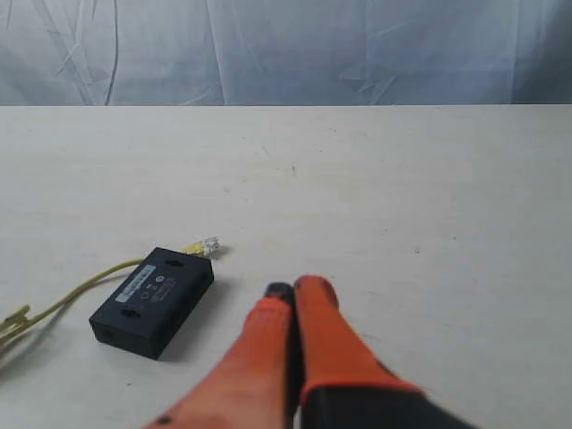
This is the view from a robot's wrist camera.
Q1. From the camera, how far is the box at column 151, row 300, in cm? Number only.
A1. 34.8

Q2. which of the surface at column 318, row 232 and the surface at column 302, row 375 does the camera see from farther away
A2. surface at column 318, row 232

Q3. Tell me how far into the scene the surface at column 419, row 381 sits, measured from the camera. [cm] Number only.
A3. 30.7

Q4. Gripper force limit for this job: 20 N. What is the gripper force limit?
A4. The gripper force limit is 20 N.

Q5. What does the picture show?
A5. A red and black gripper reaches over a pale tabletop where a black box with a printed label lies beside a yellow cable.

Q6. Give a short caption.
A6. Black box and yellow cable on table

